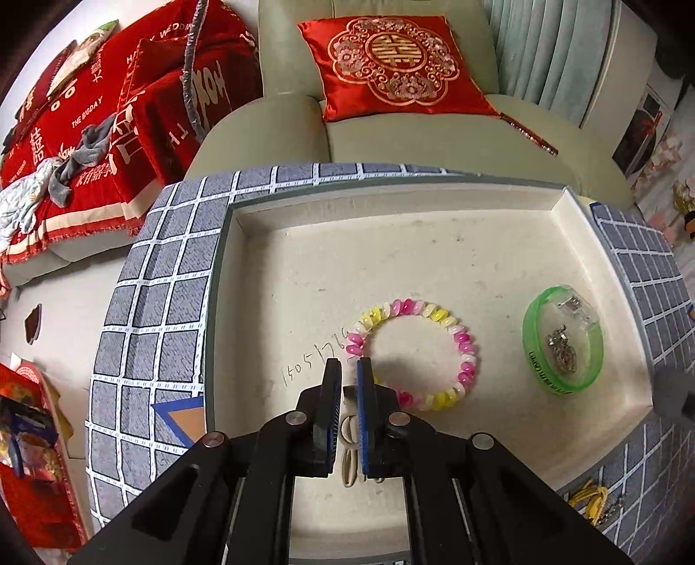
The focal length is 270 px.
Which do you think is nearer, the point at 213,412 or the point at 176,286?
the point at 213,412

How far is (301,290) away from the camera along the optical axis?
6.54 inches

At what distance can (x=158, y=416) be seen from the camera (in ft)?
0.434

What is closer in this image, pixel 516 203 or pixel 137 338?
pixel 137 338

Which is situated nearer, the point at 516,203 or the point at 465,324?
the point at 465,324

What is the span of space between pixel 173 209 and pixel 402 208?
21.9 cm

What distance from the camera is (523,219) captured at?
7.61 inches

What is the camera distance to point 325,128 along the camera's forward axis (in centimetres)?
47.5

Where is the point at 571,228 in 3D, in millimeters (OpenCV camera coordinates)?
(203, -63, 178)

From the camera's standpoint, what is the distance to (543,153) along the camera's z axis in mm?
385

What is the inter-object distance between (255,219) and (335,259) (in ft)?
0.215

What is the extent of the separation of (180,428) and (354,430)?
0.111 m

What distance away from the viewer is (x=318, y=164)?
0.742 ft

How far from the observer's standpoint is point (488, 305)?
0.157 metres

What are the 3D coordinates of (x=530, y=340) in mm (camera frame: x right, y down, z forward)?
(111, 27, 138)

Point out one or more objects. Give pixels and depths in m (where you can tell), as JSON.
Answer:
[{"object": "small pale looped trinket", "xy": [348, 428], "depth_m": 0.126}, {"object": "shallow cream tray", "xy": [269, 278], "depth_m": 0.171}, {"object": "pink-and-yellow bead bracelet", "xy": [461, 335]}, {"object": "grey checked cloth", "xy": [148, 313], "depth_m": 0.167}]

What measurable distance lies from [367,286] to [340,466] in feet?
0.350

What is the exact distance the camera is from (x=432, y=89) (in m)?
0.446
